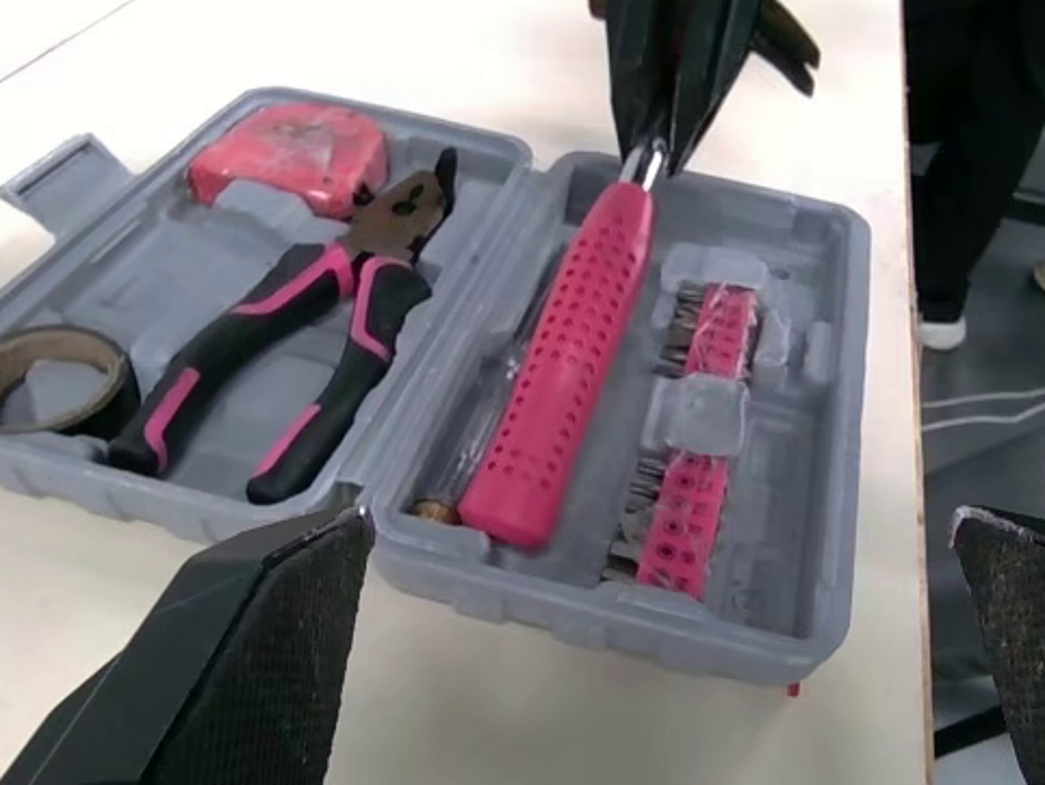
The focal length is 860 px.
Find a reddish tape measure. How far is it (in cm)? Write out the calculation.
Position in the image: (291, 157)
Edge pixels: (205, 146), (388, 168)
Apparent size = √((388 - 205)² + (168 - 146)²) = 184 px
Actual size ≈ 6.5 cm
Depth = focal length · actual size / apparent size = 860 · 6.5 / 184 = 30.4 cm
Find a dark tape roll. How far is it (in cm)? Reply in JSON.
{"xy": [42, 376], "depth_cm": 23.5}
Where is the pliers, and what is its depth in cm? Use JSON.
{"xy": [360, 363], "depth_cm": 24.2}
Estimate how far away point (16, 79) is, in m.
0.360
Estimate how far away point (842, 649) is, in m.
0.210
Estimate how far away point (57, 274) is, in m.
0.255
